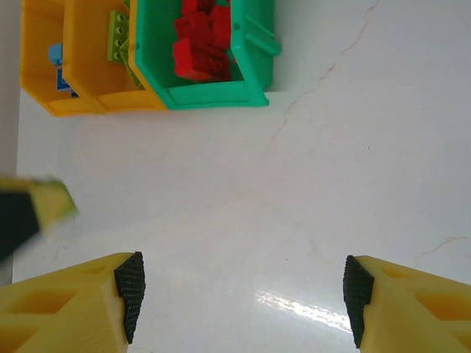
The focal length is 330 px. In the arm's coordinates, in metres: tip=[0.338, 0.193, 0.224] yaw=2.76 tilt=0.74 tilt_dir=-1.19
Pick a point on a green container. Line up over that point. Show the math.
Green container: at (255, 46)
Spot straight below the gripper: (379, 201)
Offset right in the picture ≈ -0.086 m
Offset up in the picture ≈ 0.128 m
Picture right, in the arm's axes = (cos(yaw), sin(yaw)) = (cos(2.76), sin(2.76)) = (-0.928, 0.372)
Picture up, in the arm's axes = (-sin(yaw), cos(yaw)) = (-0.372, -0.928)
Move = offset right × picture right + offset up × picture up = -0.086 × (-0.928, 0.372) + 0.128 × (-0.372, -0.928) = (0.032, -0.151) m
Target = tip + move = (0.338, 0.193) + (0.032, -0.151) = (0.370, 0.042) m
Distance to move = √(0.032² + (-0.151)²) = 0.154 m
Already lined up (within 0.02 m)? 0.154 ≥ 0.02, so no
